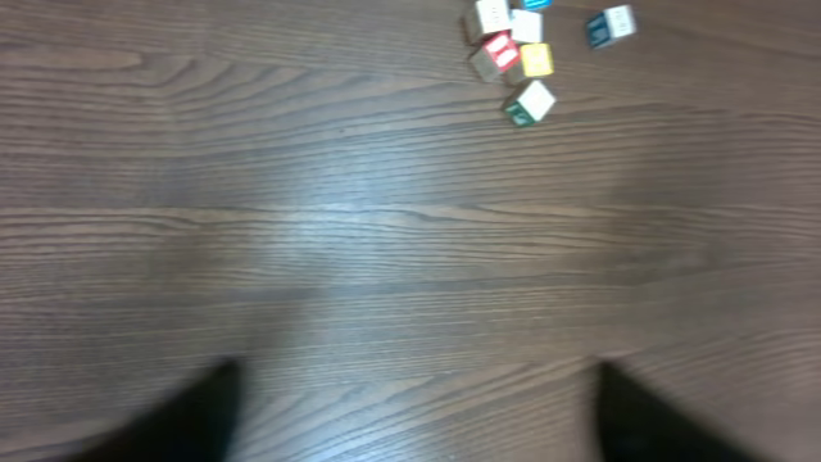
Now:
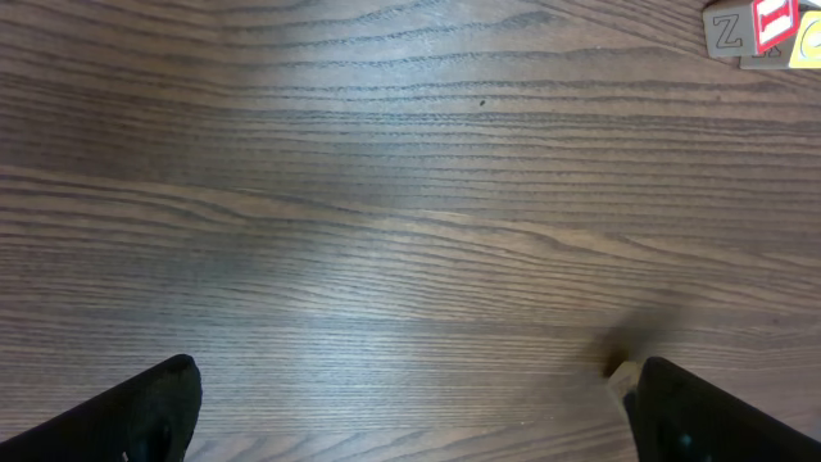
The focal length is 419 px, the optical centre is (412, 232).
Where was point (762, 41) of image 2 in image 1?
[500, 65]
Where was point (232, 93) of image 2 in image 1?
[183, 147]
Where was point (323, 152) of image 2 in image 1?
[245, 175]
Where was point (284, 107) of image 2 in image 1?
[216, 151]
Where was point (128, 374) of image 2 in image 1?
[125, 351]
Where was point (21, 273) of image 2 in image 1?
[53, 280]
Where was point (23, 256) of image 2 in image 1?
[55, 267]
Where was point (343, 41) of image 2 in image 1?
[246, 109]
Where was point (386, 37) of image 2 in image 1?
[272, 104]
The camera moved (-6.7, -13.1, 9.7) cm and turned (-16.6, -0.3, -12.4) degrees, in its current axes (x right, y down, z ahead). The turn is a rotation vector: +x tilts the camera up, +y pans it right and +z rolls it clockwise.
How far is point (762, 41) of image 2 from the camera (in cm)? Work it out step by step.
Match in image 1: (500, 65)
Lens distortion: small
With the camera's turn undone = (500, 65) rotated by (16.6, 0.3, 12.4) degrees = (572, -69)
Disparity in x = 572 − 762 = -190 px
Pixels from centre = 572 − 412 = 160 px
Depth = (focal length × move right − pixels from centre × move ahead) ÷ disparity = (419 × (-6.7) − 160 × 9.7) ÷ (-190) = (-2807.3 − 1552) ÷ (-190) = -4359.3 ÷ (-190) = 22.9 cm
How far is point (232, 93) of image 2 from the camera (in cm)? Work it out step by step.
Match in image 1: (183, 147)
Lens distortion: small
With the camera's turn undone = (183, 147) rotated by (16.6, 0.3, 12.4) degrees = (197, -46)
Disparity in y = -46 − 93 = -139 px
Pixels from centre = -46 − 232 = -278 px
Depth = (focal length × move down − pixels from centre × move ahead) ÷ disparity = (419 × (-13.1) − (-278) × 9.7) ÷ (-139) = (-5488.9 − (-2696.6)) ÷ (-139) = -2792.3 ÷ (-139) = 20.1 cm
